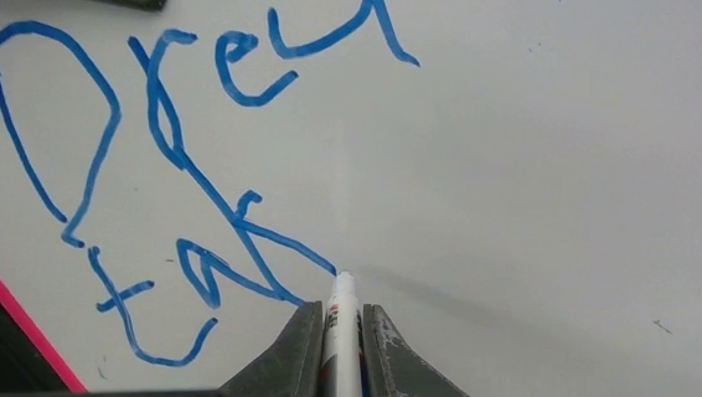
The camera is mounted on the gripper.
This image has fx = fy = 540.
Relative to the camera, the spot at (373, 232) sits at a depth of 20 cm.
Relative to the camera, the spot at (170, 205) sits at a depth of 19 cm.
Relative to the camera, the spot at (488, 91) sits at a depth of 18 cm.
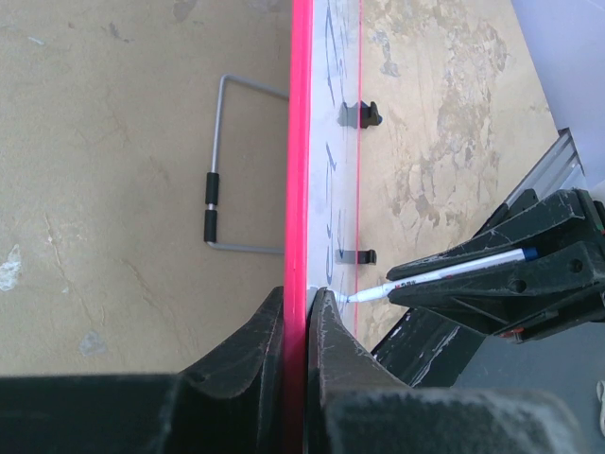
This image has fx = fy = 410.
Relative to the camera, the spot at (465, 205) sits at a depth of 54 cm.
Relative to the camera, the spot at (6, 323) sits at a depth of 27 cm.
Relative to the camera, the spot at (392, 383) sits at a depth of 8 cm.
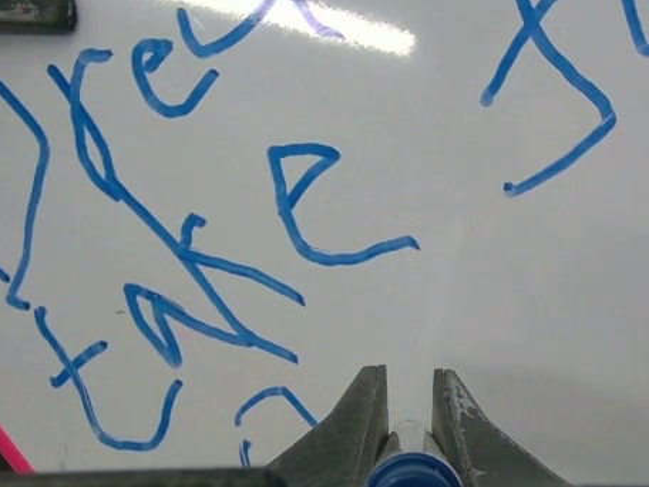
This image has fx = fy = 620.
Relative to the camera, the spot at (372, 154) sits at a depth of 19 cm.
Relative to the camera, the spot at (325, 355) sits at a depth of 20 cm.
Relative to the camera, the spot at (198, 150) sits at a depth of 20 cm.
